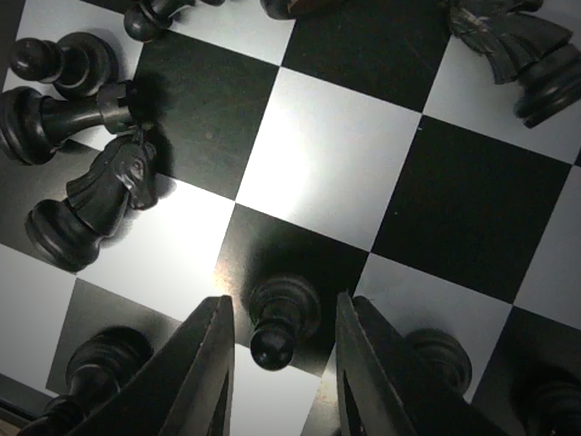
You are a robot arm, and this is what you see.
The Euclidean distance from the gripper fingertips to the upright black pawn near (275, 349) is 1.0 cm.
